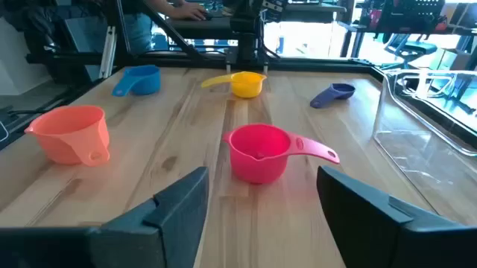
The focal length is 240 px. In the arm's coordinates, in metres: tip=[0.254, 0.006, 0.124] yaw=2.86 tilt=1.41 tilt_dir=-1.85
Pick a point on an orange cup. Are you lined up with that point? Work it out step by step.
Orange cup: pixel (71, 145)
Going straight down, the gripper lands: below the picture
Gap right in the picture: about -0.222 m
Gap up in the picture: about 0.165 m
Picture right, in the arm's axes = (cos(yaw), sin(yaw)) = (cos(2.86), sin(2.86)) = (-0.961, 0.278)
Picture up, in the arm's axes = (-sin(yaw), cos(yaw)) = (-0.278, -0.961)
Move = gap right * picture right + gap up * picture up = -0.222 * (-0.961, 0.278) + 0.165 * (-0.278, -0.961) = (0.167, -0.220) m
Goal = tip + move = (0.254, 0.006) + (0.167, -0.220) = (0.421, -0.214) m
Length of the move = sqrt(0.167^2 + (-0.220)^2) = 0.276 m
Lined up (within 0.02 m)? 0.276 >= 0.02, so no
